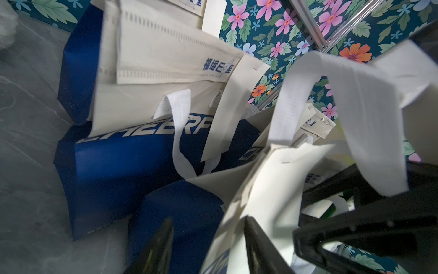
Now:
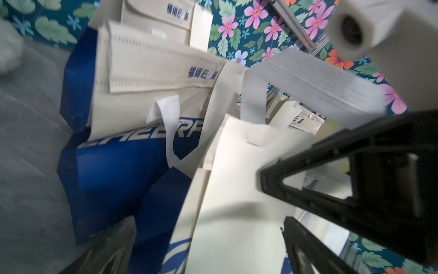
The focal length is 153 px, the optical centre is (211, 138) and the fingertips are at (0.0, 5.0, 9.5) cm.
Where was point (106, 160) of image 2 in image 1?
[107, 156]
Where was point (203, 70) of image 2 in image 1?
[219, 62]
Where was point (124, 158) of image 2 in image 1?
[126, 154]
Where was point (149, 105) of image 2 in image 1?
[159, 99]
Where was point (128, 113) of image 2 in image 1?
[135, 108]
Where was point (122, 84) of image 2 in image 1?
[131, 74]
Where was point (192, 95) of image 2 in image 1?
[204, 89]
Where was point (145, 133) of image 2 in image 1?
[150, 128]
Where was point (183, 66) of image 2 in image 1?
[200, 57]
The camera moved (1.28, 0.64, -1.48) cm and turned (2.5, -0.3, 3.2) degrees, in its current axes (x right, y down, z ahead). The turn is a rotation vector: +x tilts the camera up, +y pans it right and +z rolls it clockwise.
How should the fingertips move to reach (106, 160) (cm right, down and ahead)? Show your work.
In image 1: (107, 156)
Lens distortion: small
With the camera's turn undone = (107, 156) rotated by (-2.5, 0.3, -3.2) degrees = (109, 169)
Parallax in y = 169 - 160 = 9 px, too small to triangulate
Depth by eye ≈ 16.3 cm
Right of the camera = (x - centre x) * depth / focal length = (106 - 211) * 16.3 / 153 = -11.2 cm
Down from the camera = (y - centre y) * depth / focal length = (160 - 138) * 16.3 / 153 = 2.3 cm
Offset = (right, down, depth) - fingertips = (-11.2, 2.3, 16.3) - (0.0, 5.0, 9.5) = (-11.2, -2.7, 6.8) cm
Between the fingers? no
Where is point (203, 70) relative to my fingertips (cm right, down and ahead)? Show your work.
In image 1: (219, 62)
Lens distortion: small
With the camera's turn undone = (219, 62) rotated by (-2.5, 0.3, -3.2) degrees = (216, 70)
Parallax in x = 216 - 203 = 13 px
Pixels from centre = 216 - 211 = 5 px
Depth = (focal length * move right - pixels from centre * move ahead) / parallax = (153 * 1.28 - 5 * (-1.48)) / 13 = (195.84 - (-7.4)) / 13 = 203.24 / 13 = 15.6 cm
Right of the camera ≈ -0.8 cm
Down from the camera ≈ -6.5 cm
Offset = (right, down, depth) - fingertips = (-0.8, -6.5, 15.6) - (0.0, 5.0, 9.5) = (-0.8, -11.5, 6.1) cm
Between the fingers? no
